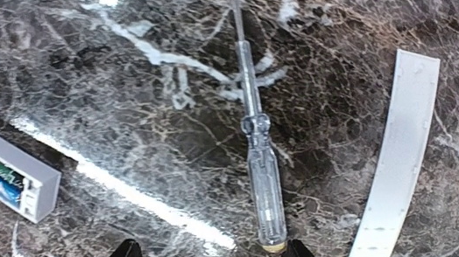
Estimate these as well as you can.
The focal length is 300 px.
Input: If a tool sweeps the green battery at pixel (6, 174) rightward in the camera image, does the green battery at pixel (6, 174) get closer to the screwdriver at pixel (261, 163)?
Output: yes
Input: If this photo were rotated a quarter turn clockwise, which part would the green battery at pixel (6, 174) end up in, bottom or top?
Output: top
